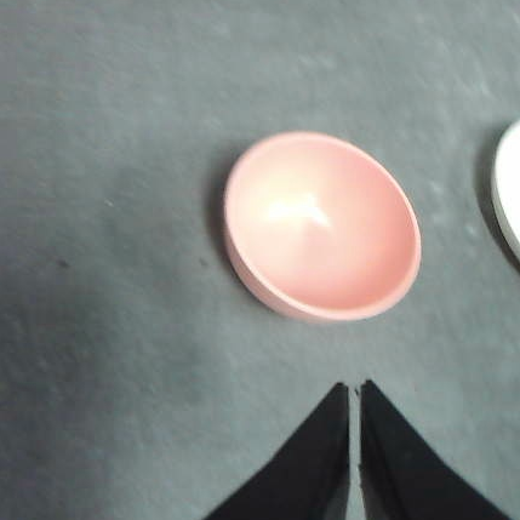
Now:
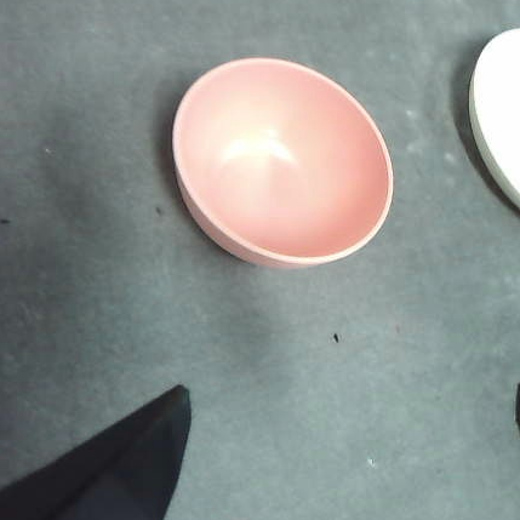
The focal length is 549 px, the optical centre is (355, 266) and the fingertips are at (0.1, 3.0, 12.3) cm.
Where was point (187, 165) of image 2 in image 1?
[235, 222]
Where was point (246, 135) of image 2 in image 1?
[287, 199]
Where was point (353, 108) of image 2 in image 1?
[385, 180]
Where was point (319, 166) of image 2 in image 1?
[351, 231]
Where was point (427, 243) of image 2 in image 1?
[447, 307]
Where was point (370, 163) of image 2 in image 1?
[398, 230]
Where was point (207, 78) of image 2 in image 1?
[257, 148]
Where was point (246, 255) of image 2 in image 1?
[279, 307]
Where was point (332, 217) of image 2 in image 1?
[361, 277]
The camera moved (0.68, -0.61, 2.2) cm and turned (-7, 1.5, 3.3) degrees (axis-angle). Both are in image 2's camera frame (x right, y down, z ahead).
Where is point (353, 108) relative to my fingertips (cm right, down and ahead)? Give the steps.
In image 1: (385, 180)
Lens distortion: small
With the camera's turn undone = (385, 180) rotated by (7, -1.5, -3.3) degrees = (364, 109)
Parallax in x = 364 - 353 = 11 px
Pixels from centre = 364 - 355 = 9 px
Depth = (focal length · move right - pixels from centre · move ahead) / parallax = (549 · 0.68 - 9 · 2.2) / 11 = (373.32 - 19.8) / 11 = 353.52 / 11 = 32.1 cm
Right of the camera = (x - centre x) · depth / focal length = (353 - 355) · 32.1 / 549 = -0.1 cm
Down from the camera = (y - centre y) · depth / focal length = (108 - 266) · 32.1 / 549 = -9.2 cm
From the fingertips = (right, down, depth) - fingertips = (-0.1, -9.2, 32.1) - (0.1, 3.0, 12.3) = (-0.2, -12.2, 19.8) cm
Between the fingers? no
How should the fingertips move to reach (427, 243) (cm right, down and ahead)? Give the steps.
In image 1: (447, 307)
Lens distortion: small
With the camera's turn undone = (447, 307) rotated by (7, -1.5, -3.3) degrees = (432, 235)
Parallax in y = 235 - 243 = -8 px, too small to triangulate
Estimated depth ≈ 38.4 cm
Right of the camera = (x - centre x) · depth / focal length = (427 - 355) · 38.4 / 549 = 5.0 cm
Down from the camera = (y - centre y) · depth / focal length = (243 - 266) · 38.4 / 549 = -1.6 cm
From the fingertips = (right, down, depth) - fingertips = (5.0, -1.6, 38.4) - (0.1, 3.0, 12.3) = (4.9, -4.6, 26.1) cm
Between the fingers? no
